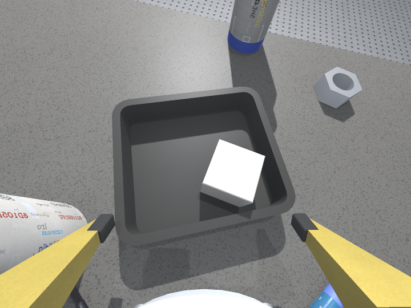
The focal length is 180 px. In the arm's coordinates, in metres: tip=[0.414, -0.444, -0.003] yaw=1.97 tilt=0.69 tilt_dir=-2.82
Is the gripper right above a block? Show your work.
Block: pixel (233, 174)
Spot straight below the gripper: (199, 220)
Error right in the image ≈ 0.023 m
Error up in the image ≈ 0.032 m
Image right, in the arm's axes = (cos(yaw), sin(yaw)) = (cos(1.97), sin(1.97)) = (-0.389, 0.921)
Image up, in the arm's axes = (-sin(yaw), cos(yaw)) = (-0.921, -0.389)
Move = error right × image right + error up × image up = 0.023 × (-0.389, 0.921) + 0.032 × (-0.921, -0.389) = (-0.038, 0.009) m
Target = tip + move = (0.414, -0.444) + (-0.038, 0.009) = (0.376, -0.435) m
Distance to move = √((-0.038)² + 0.009²) = 0.039 m
Lined up (within 0.02 m)? 0.039 ≥ 0.02, so no
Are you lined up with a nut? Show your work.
Nut: pixel (332, 92)
Spot straight below the gripper: (199, 220)
Error right in the image ≈ 0.147 m
Error up in the image ≈ 0.132 m
Image right, in the arm's axes = (cos(yaw), sin(yaw)) = (cos(1.97), sin(1.97)) = (-0.389, 0.921)
Image up, in the arm's axes = (-sin(yaw), cos(yaw)) = (-0.921, -0.389)
Move = error right × image right + error up × image up = 0.147 × (-0.389, 0.921) + 0.132 × (-0.921, -0.389) = (-0.179, 0.084) m
Target = tip + move = (0.414, -0.444) + (-0.179, 0.084) = (0.235, -0.360) m
Distance to move = √((-0.179)² + 0.084²) = 0.198 m
Lined up (within 0.02 m)? 0.198 ≥ 0.02, so no
